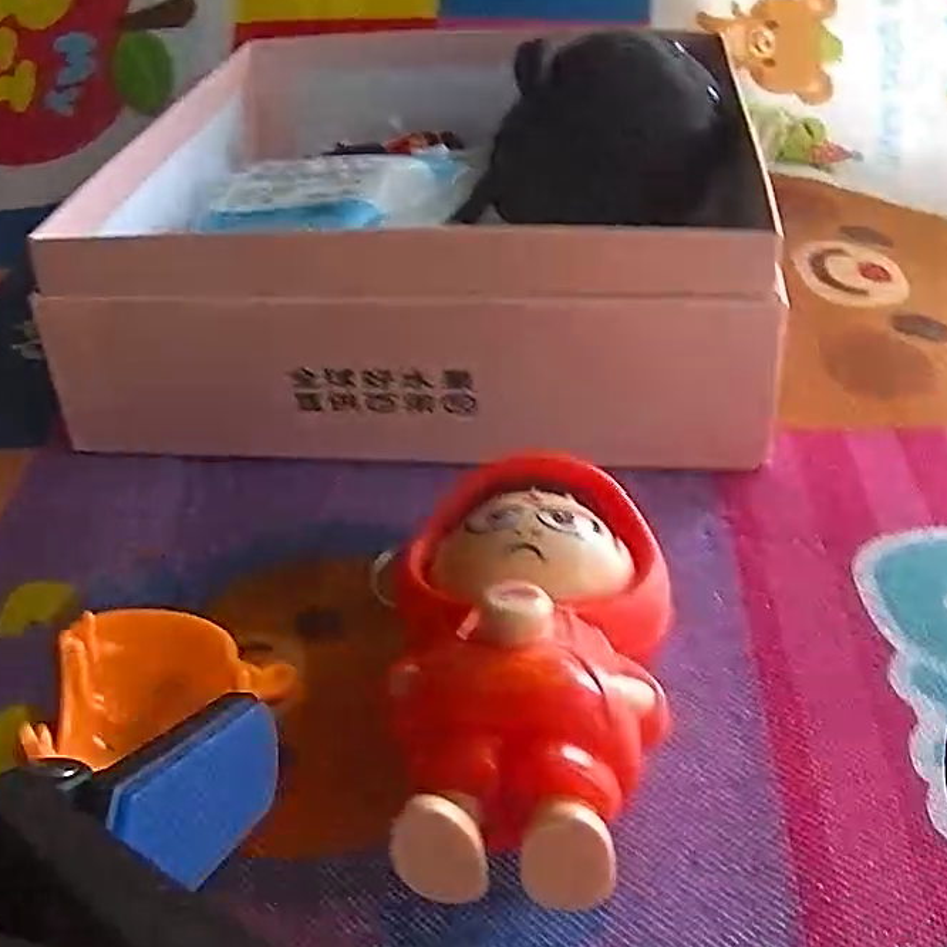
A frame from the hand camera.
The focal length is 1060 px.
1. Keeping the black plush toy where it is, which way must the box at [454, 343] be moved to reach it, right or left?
right
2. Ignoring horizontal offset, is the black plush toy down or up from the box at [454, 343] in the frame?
up
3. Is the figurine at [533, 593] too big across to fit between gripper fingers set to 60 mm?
Nope
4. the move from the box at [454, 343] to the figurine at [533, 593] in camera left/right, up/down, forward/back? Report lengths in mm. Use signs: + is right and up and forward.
26, -50, -86
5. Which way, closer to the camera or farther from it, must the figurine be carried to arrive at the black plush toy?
farther
